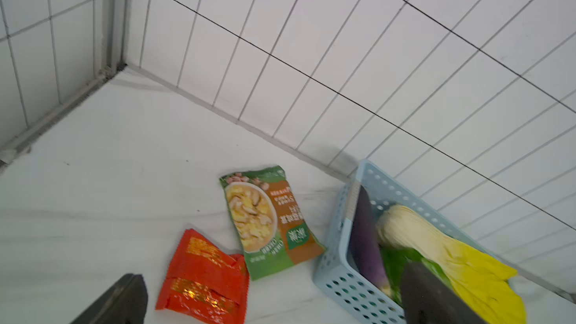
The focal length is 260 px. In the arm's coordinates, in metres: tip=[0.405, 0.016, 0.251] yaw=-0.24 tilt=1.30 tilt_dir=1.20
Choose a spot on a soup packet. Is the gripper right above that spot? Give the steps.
Soup packet: pixel (280, 243)
Spot straight below the gripper: below the picture
Gap right in the picture ~ 0.143 m
Gap up in the picture ~ 0.132 m
Picture right, in the arm's axes = (cos(yaw), sin(yaw)) = (cos(-0.24), sin(-0.24)) = (0.971, -0.238)
Picture up, in the arm's axes = (-sin(yaw), cos(yaw)) = (0.238, 0.971)
Move = gap right * picture right + gap up * picture up = 0.143 * (0.971, -0.238) + 0.132 * (0.238, 0.971) = (0.170, 0.094) m
Target = tip + move = (0.405, 0.016) + (0.170, 0.094) = (0.575, 0.110) m
Length of the move = sqrt(0.170**2 + 0.094**2) = 0.194 m
Lined up (within 0.02 m)? 0.194 >= 0.02, so no
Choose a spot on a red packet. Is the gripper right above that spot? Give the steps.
Red packet: pixel (204, 289)
Spot straight below the gripper: below the picture
Gap right in the picture ~ 0.040 m
Gap up in the picture ~ 0.061 m
Picture right, in the arm's axes = (cos(yaw), sin(yaw)) = (cos(-0.24), sin(-0.24)) = (0.971, -0.238)
Picture up, in the arm's axes = (-sin(yaw), cos(yaw)) = (0.238, 0.971)
Move = gap right * picture right + gap up * picture up = 0.040 * (0.971, -0.238) + 0.061 * (0.238, 0.971) = (0.053, 0.050) m
Target = tip + move = (0.405, 0.016) + (0.053, 0.050) = (0.458, 0.066) m
Length of the move = sqrt(0.053**2 + 0.050**2) = 0.073 m
Lined up (within 0.02 m)? 0.073 >= 0.02, so no
